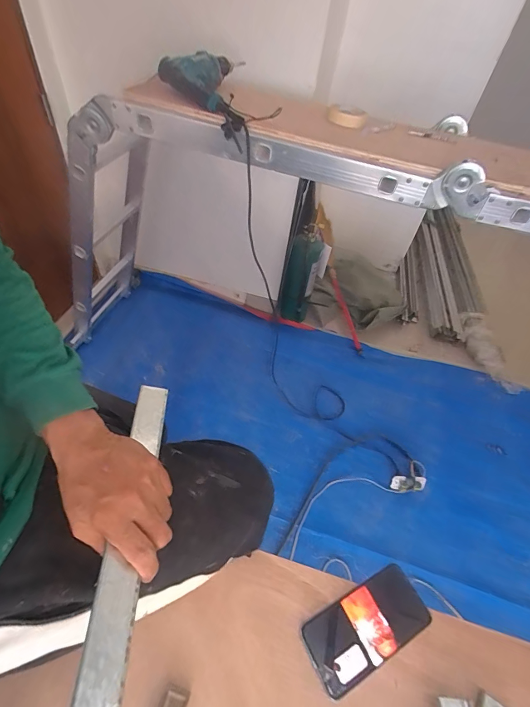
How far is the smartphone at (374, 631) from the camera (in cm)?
43.2
